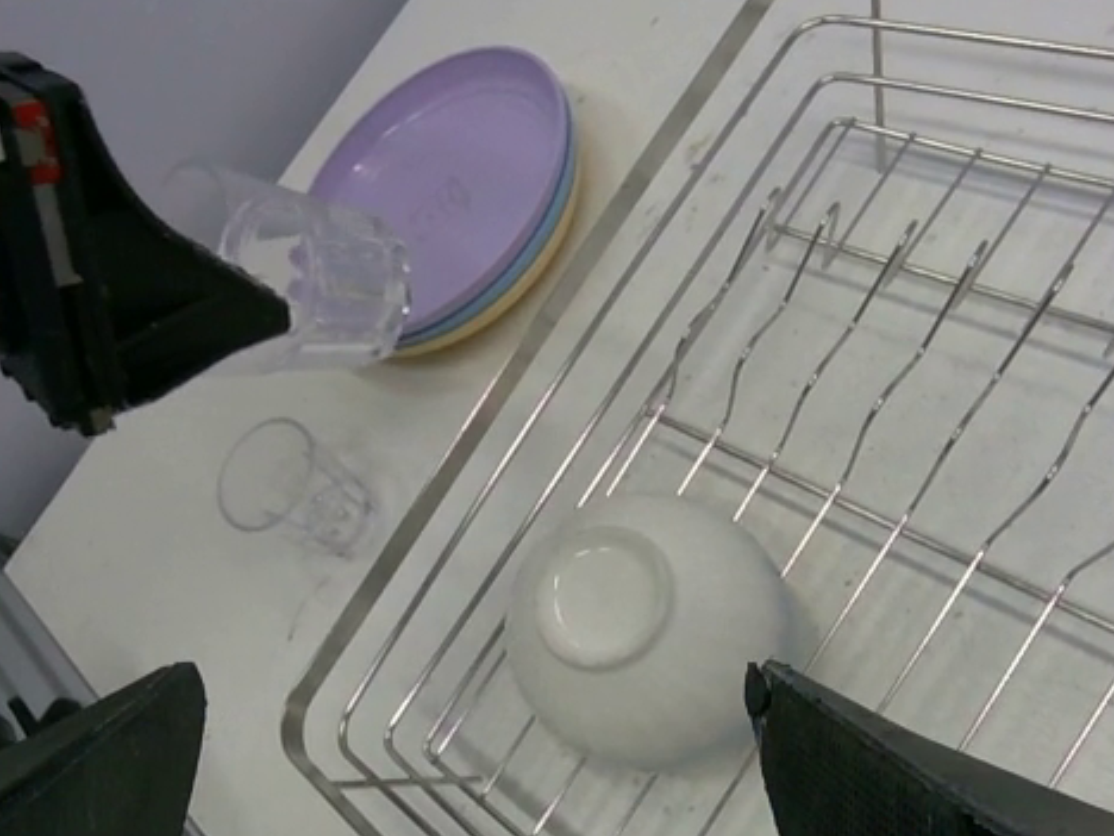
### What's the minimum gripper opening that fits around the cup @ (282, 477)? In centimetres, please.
about 6.5 cm

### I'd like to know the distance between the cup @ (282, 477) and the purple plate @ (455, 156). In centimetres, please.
about 22.2 cm

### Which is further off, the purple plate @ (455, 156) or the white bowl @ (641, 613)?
the purple plate

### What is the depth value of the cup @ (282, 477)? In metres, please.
about 0.576 m

